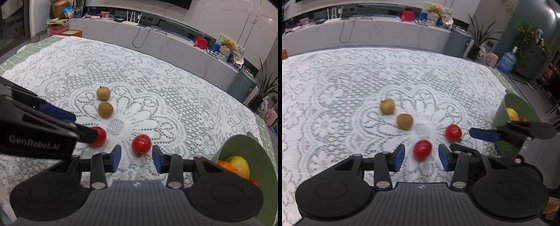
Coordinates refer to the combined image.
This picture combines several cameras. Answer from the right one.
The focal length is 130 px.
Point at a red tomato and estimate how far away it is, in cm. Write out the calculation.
Position in the image: (422, 149)
Edge pixels: (416, 159), (427, 140)
Apparent size = sqrt((427 - 416)**2 + (159 - 140)**2) = 22 px
True size ~ 3.3 cm
Distance = focal length * true size / apparent size = 130 * 3.3 / 22 = 19.5 cm
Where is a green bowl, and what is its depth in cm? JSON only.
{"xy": [501, 111], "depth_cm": 22.9}
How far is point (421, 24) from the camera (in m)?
1.217
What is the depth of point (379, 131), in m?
0.205
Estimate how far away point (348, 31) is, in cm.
98.1
